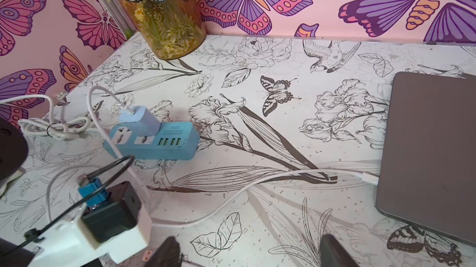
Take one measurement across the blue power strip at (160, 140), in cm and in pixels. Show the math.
Physical span ≈ 14.9 cm
Edges: (112, 140), (199, 140)
Span in the image = 199 − 112 = 87 px
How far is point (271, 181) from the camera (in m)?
0.304
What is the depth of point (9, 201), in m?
0.394
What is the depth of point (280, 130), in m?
0.351
